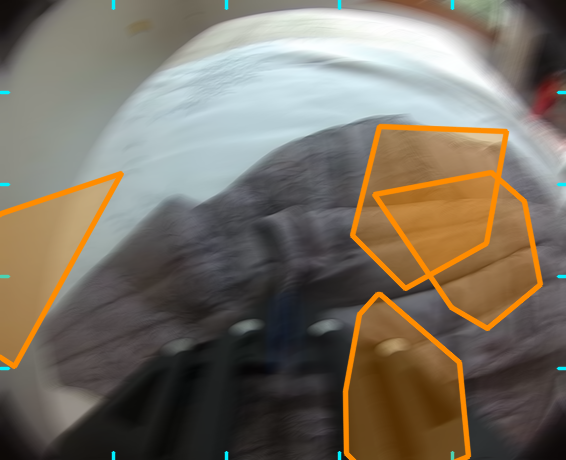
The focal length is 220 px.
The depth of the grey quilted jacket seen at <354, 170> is seventeen centimetres.
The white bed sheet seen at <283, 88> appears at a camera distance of twenty-five centimetres.
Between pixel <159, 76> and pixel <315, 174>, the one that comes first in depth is pixel <315, 174>.
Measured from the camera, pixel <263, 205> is eighteen centimetres away.
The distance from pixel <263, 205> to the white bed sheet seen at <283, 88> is eighteen centimetres.
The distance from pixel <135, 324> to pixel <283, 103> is twenty-eight centimetres.
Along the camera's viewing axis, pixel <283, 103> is twenty-three centimetres out.
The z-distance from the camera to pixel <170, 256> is fourteen centimetres.
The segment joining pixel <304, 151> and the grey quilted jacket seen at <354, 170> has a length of five centimetres.
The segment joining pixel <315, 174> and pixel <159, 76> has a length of fifty-two centimetres.
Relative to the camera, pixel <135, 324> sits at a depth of fifteen centimetres.
